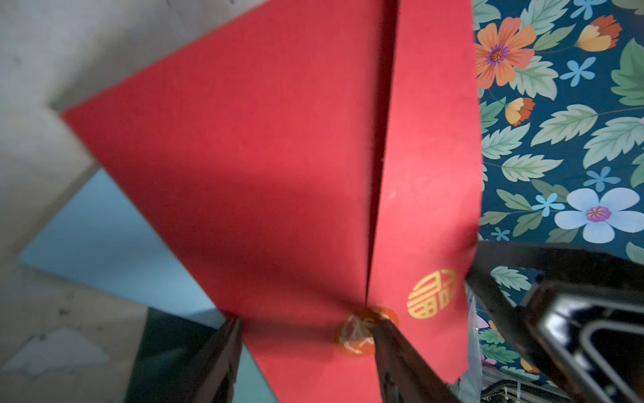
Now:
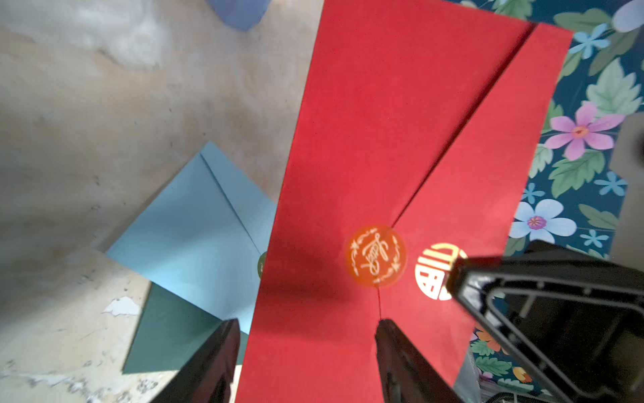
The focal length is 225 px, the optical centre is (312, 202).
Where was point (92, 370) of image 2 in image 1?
out of view
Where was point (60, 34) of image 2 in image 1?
out of view
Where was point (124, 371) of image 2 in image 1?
out of view
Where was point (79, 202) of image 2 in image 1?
out of view
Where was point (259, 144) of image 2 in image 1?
hidden
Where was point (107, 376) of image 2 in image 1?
out of view
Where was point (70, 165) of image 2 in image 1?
out of view
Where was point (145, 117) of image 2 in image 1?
out of view
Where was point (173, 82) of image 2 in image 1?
out of view
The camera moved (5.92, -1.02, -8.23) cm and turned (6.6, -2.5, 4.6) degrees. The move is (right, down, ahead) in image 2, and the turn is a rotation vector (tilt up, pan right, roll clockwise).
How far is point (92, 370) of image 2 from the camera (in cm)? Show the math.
Match in image 1: out of view, so can't triangulate
Estimated depth ≈ 13.1 cm
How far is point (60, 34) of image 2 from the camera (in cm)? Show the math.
Match in image 1: out of view, so can't triangulate
Estimated depth ≈ 14.4 cm
